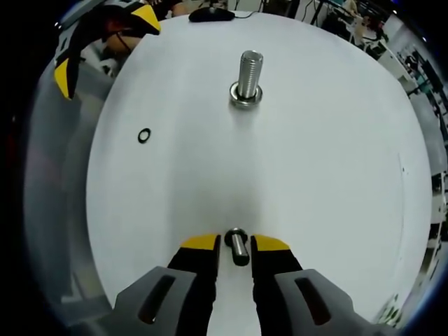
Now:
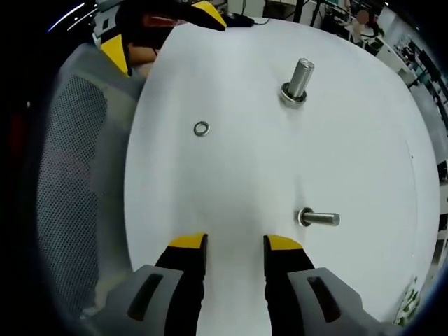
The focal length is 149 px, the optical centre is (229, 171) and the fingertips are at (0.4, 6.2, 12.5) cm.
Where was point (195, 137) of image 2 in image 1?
[138, 144]
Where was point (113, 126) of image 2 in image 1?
[82, 128]
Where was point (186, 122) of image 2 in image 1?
[133, 130]
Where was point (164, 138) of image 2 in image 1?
[115, 144]
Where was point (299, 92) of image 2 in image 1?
[251, 91]
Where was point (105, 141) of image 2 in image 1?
[74, 143]
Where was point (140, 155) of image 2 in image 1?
[98, 161]
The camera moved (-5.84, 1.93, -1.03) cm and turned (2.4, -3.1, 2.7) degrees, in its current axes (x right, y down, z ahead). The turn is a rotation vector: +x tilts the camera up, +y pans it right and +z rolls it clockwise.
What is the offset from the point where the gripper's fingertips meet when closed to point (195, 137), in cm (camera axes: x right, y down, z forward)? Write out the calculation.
Match in image 1: (138, 144)
Lens distortion: too large to triangulate
Depth ≈ 16.3 cm
Right of the camera ≈ -3.9 cm
Down from the camera ≈ -3.9 cm
From the fingertips = (right, down, depth) - fingertips = (-3.9, -3.9, 16.3) - (0.4, 6.2, 12.5) = (-4.3, -10.1, 3.8) cm
Would the fingertips close on that exact spot? no
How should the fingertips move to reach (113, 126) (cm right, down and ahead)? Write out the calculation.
Match in image 1: (82, 128)
Lens distortion: too large to triangulate
Depth ≈ 17.1 cm
Right of the camera ≈ -18.0 cm
Down from the camera ≈ -7.0 cm
From the fingertips = (right, down, depth) - fingertips = (-18.0, -7.0, 17.1) - (0.4, 6.2, 12.5) = (-18.4, -13.2, 4.6) cm
Would the fingertips close on that exact spot? no
